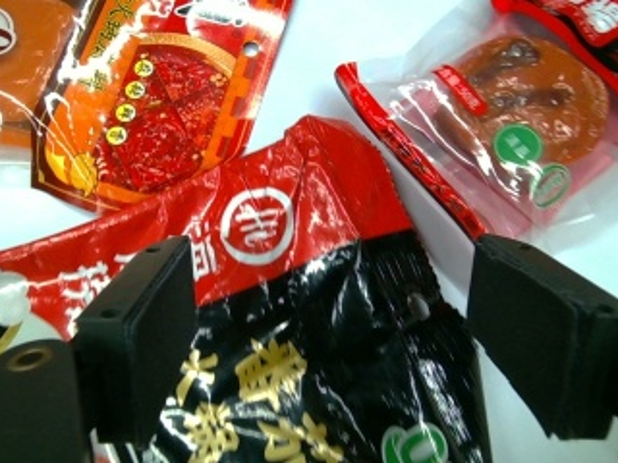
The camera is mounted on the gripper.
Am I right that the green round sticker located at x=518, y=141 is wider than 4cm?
No

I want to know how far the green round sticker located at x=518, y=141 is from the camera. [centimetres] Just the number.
15.5

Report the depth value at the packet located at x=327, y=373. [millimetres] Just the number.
130

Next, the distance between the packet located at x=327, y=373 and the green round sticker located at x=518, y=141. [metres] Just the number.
0.109

